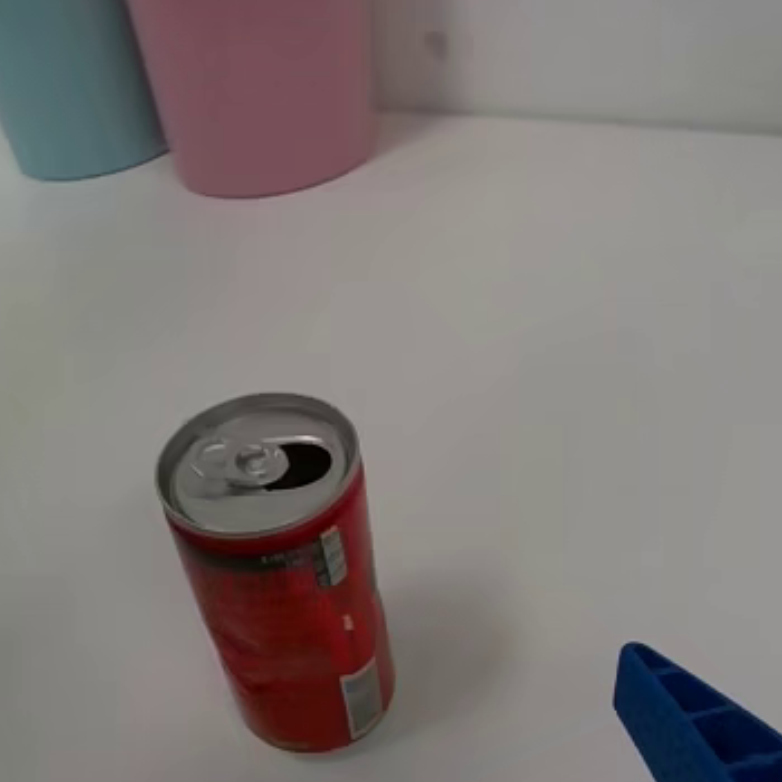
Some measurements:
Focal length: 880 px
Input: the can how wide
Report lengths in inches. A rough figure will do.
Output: 2in
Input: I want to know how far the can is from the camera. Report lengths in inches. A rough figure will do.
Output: 8in
